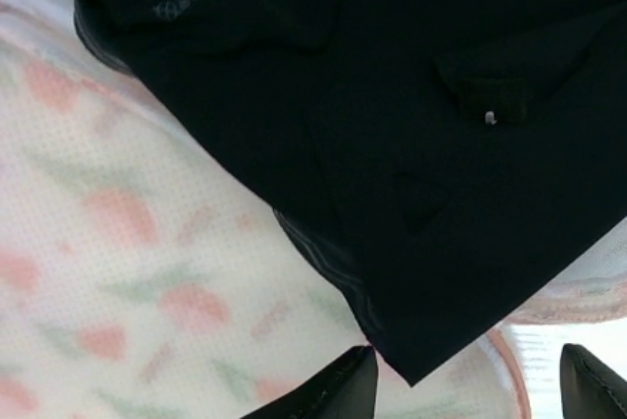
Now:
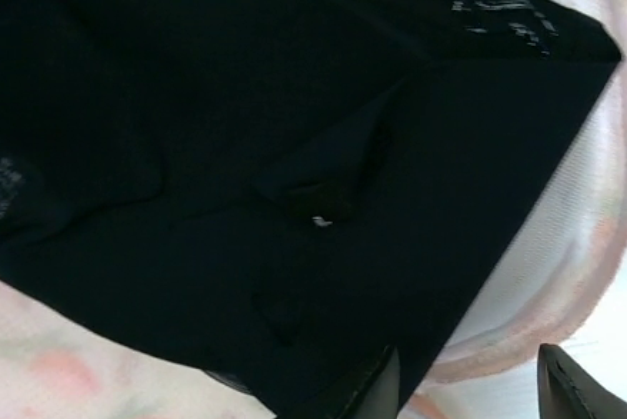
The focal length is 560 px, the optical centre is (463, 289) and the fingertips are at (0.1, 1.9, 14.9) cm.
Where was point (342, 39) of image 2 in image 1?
out of view
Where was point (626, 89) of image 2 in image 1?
out of view
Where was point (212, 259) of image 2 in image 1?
[368, 125]
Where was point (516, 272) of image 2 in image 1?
out of view
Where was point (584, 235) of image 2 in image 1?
out of view
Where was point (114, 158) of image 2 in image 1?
out of view
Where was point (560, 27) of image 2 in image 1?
out of view
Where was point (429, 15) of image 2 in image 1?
out of view
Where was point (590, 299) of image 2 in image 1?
out of view
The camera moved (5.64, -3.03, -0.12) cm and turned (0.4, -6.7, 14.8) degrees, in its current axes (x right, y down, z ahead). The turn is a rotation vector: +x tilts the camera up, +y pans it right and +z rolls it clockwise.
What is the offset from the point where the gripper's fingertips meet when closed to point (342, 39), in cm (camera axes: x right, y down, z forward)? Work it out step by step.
Match in image 1: out of view, so can't triangulate
Depth by eye ≈ 14.2 cm
Right of the camera = (x - centre x) · depth / focal length = (342 - 463) · 14.2 / 560 = -3.1 cm
Down from the camera = (y - centre y) · depth / focal length = (39 - 289) · 14.2 / 560 = -6.3 cm
From the fingertips = (right, down, depth) - fingertips = (-3.1, -6.3, 14.2) - (0.1, 1.9, 14.9) = (-3.2, -8.2, -0.7) cm
If I closed now, would that point be between the fingertips? no
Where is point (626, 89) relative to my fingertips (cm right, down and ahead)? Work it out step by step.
Match in image 1: out of view, so can't triangulate
Depth by eye ≈ 15.9 cm
Right of the camera = (x - centre x) · depth / focal length = (626 - 463) · 15.9 / 560 = 4.6 cm
Down from the camera = (y - centre y) · depth / focal length = (89 - 289) · 15.9 / 560 = -5.7 cm
From the fingertips = (right, down, depth) - fingertips = (4.6, -5.7, 15.9) - (0.1, 1.9, 14.9) = (4.5, -7.6, 1.0) cm
If I closed now, would that point be between the fingertips? no
